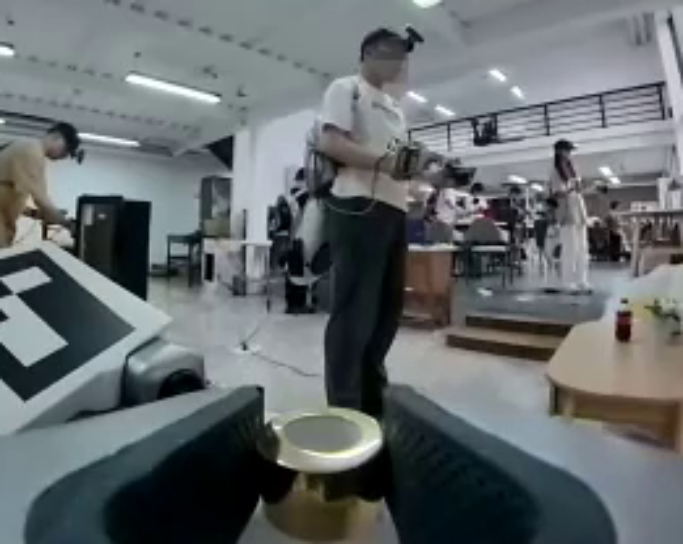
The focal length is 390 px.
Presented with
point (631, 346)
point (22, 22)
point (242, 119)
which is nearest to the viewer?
point (631, 346)

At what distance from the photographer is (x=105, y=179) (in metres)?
4.934

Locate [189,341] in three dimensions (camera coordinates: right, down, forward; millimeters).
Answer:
(-1210, 584, 3116)

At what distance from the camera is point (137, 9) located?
282.0cm

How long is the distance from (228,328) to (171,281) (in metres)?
2.270

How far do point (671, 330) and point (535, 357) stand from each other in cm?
138.9

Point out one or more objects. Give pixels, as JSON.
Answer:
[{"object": "gold cap", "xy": [325, 448]}]

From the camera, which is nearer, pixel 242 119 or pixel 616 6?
pixel 616 6

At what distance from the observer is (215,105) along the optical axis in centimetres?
475.7

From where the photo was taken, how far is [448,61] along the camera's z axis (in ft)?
11.545

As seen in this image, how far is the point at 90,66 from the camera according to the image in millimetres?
3903

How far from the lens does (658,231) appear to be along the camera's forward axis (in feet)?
10.183

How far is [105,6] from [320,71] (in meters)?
2.564

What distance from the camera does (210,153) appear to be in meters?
5.176

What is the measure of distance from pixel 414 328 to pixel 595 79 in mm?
4438

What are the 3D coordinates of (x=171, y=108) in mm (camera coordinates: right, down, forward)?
(-2273, -2111, 4682)

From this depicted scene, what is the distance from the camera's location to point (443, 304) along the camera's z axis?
3.687 metres

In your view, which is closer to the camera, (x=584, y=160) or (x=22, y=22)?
(x=22, y=22)
